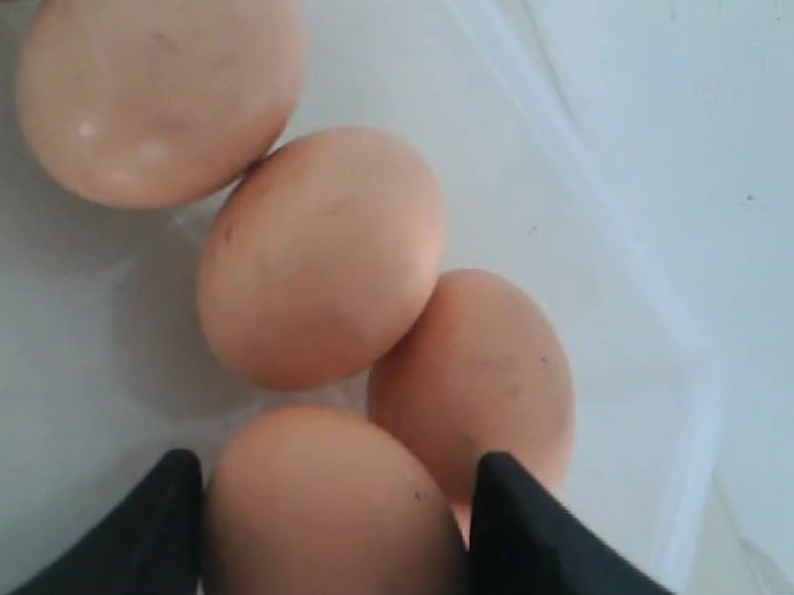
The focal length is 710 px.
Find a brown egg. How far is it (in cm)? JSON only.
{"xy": [335, 574], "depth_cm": 9.8}
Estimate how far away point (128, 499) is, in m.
0.098
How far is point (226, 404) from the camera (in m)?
0.139
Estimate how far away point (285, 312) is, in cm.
11.2
